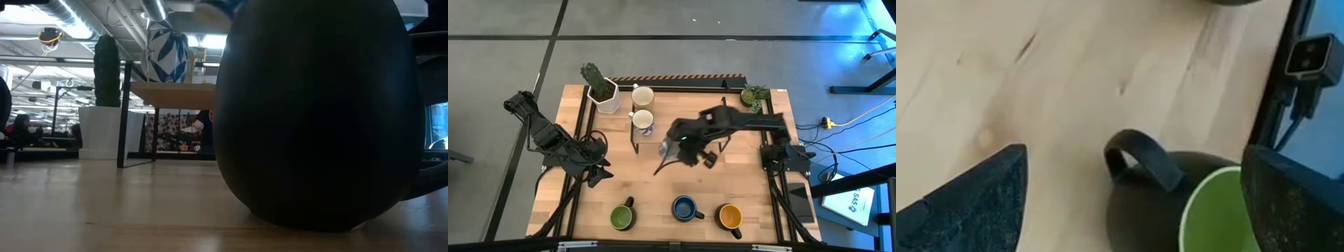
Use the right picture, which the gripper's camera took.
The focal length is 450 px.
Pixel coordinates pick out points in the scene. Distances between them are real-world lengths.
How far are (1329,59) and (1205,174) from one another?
0.229 m

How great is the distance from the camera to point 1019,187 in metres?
0.097

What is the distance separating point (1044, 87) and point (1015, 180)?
0.851ft

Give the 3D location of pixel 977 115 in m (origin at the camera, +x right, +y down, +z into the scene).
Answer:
(-0.105, -0.008, 0.319)

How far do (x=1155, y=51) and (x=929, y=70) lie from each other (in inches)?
7.72

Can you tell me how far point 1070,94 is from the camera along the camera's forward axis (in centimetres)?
35.8

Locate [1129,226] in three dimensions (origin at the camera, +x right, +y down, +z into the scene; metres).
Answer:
(0.006, 0.068, 0.311)

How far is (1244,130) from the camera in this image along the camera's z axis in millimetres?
450

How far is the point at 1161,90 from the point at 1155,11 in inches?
2.92

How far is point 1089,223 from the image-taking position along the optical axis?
359 millimetres

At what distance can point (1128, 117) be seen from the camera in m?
0.384

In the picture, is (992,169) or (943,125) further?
(943,125)

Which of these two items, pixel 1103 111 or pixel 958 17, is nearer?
pixel 958 17

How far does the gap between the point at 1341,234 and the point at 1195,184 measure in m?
0.212

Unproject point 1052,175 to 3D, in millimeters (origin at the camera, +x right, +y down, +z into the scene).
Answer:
(-53, 38, 346)

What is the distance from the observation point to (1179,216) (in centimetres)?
27.5

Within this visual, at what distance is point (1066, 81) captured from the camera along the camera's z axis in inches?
14.05

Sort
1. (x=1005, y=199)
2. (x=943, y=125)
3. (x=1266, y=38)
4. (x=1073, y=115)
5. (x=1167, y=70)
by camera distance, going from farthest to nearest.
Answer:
(x=1266, y=38) → (x=1167, y=70) → (x=1073, y=115) → (x=943, y=125) → (x=1005, y=199)

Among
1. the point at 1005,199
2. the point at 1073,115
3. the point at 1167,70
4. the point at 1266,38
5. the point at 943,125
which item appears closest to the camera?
the point at 1005,199

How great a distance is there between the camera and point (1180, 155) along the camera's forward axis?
1.057 feet

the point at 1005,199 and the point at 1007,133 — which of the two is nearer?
the point at 1005,199

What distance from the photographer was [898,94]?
0.957ft

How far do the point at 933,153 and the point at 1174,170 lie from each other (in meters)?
0.164
